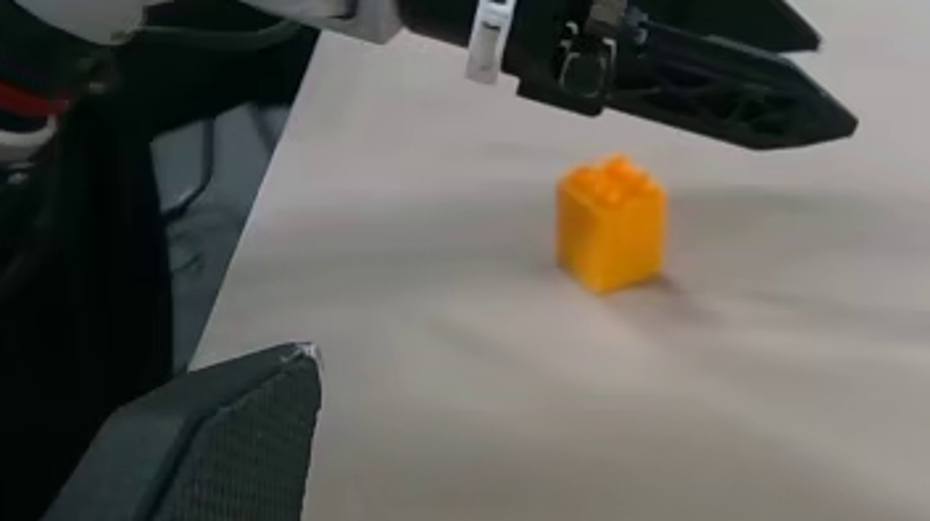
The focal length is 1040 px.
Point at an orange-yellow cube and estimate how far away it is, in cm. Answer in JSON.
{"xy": [615, 219], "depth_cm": 35.9}
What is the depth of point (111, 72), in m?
0.318
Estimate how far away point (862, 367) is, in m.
0.337
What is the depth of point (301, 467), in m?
0.094
